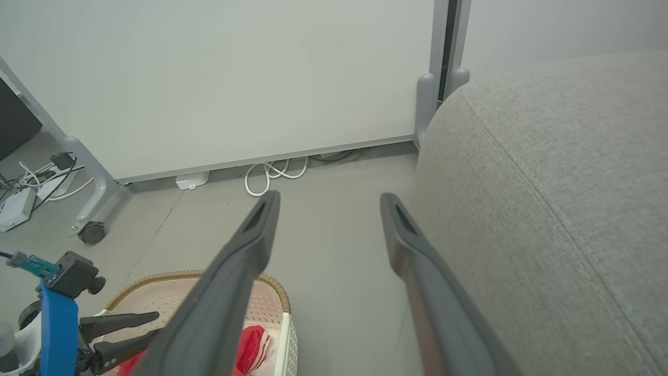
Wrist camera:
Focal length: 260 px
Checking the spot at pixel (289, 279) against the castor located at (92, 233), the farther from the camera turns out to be the castor located at (92, 233).
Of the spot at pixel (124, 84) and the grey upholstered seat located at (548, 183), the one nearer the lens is the grey upholstered seat located at (548, 183).
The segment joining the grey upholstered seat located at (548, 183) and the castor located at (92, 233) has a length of 96.7 cm.
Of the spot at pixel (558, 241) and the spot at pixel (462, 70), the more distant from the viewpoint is the spot at pixel (462, 70).
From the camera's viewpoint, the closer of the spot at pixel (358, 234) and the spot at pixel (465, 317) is the spot at pixel (465, 317).
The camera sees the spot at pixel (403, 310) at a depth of 44.8 cm.
